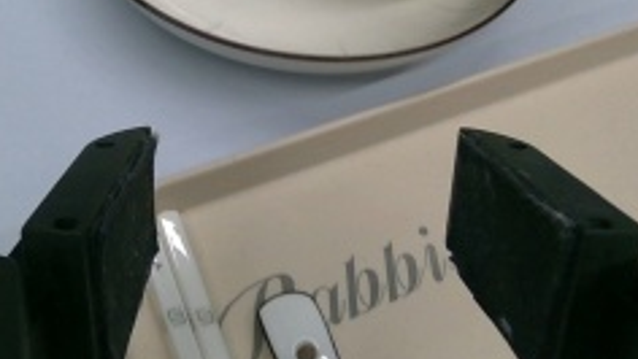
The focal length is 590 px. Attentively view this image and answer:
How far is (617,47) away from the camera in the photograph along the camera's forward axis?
0.762 feet

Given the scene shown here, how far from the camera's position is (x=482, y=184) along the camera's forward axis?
9.8 centimetres

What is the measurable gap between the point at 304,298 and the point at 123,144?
92mm

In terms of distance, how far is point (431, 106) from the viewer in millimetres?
203

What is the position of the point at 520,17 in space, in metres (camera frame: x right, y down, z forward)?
(0.081, -0.066, 0.245)

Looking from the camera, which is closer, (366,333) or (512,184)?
(512,184)

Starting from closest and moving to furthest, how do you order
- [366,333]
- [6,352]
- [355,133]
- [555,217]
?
[6,352], [555,217], [366,333], [355,133]

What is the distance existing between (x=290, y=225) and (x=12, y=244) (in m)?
0.09

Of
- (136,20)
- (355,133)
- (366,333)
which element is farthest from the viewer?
(136,20)

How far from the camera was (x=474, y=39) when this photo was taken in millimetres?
236

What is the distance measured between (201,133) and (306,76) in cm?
4.5

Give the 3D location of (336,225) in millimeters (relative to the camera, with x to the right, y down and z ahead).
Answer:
(5, 14, 186)

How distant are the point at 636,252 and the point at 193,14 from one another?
17.3 centimetres

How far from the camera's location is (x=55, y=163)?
18.4 centimetres

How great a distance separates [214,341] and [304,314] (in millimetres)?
27

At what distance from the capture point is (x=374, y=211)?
0.19 metres

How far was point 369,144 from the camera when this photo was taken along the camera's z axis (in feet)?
0.66

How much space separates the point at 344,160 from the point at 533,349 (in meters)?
0.12

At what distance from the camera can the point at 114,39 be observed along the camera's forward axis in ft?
0.69

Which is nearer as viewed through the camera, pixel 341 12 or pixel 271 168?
pixel 271 168

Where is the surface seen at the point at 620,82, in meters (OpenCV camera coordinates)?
(0.113, -0.037, 0.232)

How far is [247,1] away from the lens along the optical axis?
0.22 m
